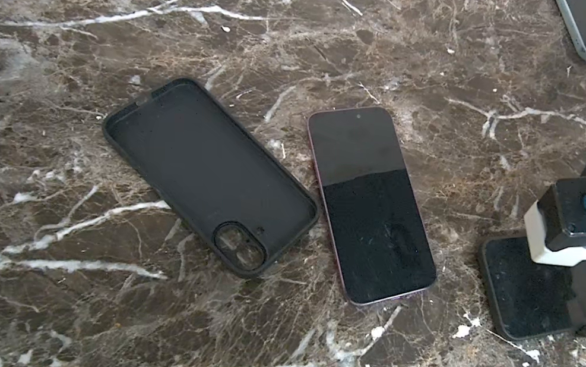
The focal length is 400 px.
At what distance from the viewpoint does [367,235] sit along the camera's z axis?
28.5 cm

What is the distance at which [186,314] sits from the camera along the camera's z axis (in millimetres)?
267

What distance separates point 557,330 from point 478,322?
2.39 inches

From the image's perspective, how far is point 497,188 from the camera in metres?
0.313

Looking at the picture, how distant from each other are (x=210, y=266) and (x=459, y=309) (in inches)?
6.92

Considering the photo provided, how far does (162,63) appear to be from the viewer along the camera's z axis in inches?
13.81

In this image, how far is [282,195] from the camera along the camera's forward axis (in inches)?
11.95

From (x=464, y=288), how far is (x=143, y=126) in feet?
0.848

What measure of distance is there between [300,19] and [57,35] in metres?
0.184

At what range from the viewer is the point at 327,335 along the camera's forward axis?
0.856 feet

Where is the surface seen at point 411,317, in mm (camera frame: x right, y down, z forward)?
(83, 88, 266)

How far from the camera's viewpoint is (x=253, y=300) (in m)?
0.272

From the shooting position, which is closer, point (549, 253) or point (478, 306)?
point (549, 253)

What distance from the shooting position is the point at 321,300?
0.890 feet

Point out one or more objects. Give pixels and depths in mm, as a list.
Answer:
- empty black phone case (208, 175): 308 mm

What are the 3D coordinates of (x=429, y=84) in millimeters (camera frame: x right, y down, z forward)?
(128, -85, 358)

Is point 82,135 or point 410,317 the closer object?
point 410,317

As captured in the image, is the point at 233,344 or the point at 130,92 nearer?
the point at 233,344
